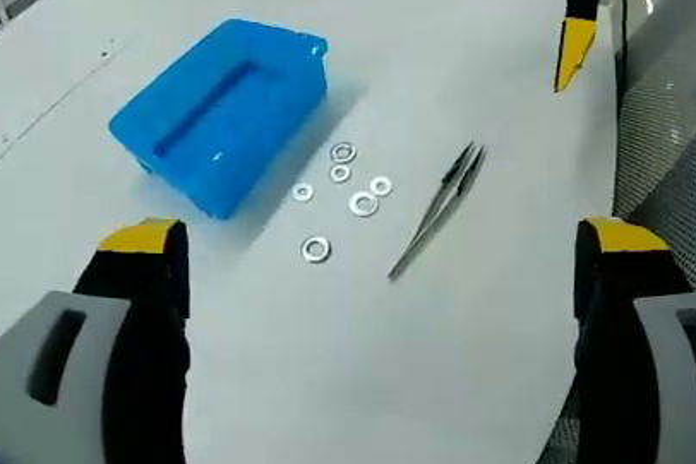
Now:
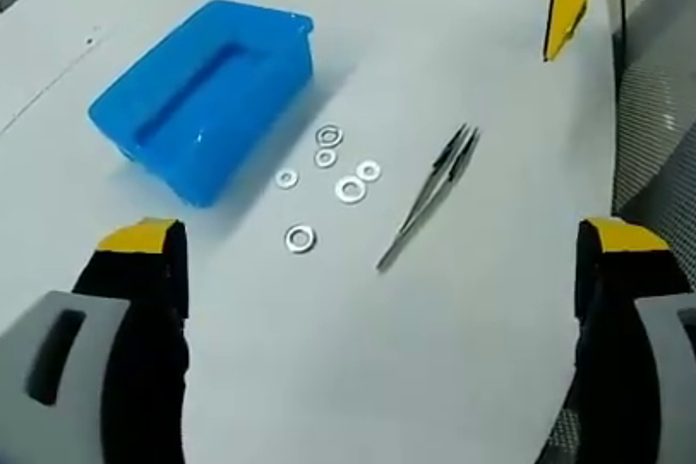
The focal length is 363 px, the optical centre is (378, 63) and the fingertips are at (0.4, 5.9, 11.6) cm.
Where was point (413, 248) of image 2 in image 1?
[423, 259]
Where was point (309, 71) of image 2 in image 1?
[323, 90]
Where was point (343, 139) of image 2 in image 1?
[356, 155]
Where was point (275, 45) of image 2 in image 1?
[290, 65]
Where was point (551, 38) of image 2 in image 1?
[561, 71]
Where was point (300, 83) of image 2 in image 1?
[315, 102]
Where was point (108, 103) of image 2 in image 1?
[128, 117]
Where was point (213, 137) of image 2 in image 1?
[233, 153]
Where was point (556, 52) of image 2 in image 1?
[566, 83]
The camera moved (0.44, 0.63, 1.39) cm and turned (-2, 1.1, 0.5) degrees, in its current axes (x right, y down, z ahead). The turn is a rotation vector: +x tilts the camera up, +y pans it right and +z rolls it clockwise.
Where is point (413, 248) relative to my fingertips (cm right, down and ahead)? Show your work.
Match in image 1: (423, 259)
Lens distortion: too large to triangulate
Depth ≈ 19.3 cm
Right of the camera ≈ 2.1 cm
Down from the camera ≈ 10.9 cm
Offset = (right, down, depth) - fingertips = (2.1, 10.9, 19.3) - (0.4, 5.9, 11.6) = (1.7, 5.0, 7.7) cm
Between the fingers? no
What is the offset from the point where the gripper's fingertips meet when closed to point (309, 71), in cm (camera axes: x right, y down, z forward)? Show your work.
Match in image 1: (323, 90)
Lens distortion: small
Without the rotation = (323, 90) rotated by (2, -1.1, -0.5) degrees = (316, 78)
Shift in x = 316 - 309 = 7 px, too small to triangulate
Depth ≈ 30.6 cm
Right of the camera = (x - centre x) × depth / focal length = (309 - 378) × 30.6 / 363 = -5.8 cm
Down from the camera = (y - centre y) × depth / focal length = (71 - 63) × 30.6 / 363 = 0.7 cm
Offset = (right, down, depth) - fingertips = (-5.8, 0.7, 30.6) - (0.4, 5.9, 11.6) = (-6.2, -5.2, 19.0) cm
Between the fingers? no
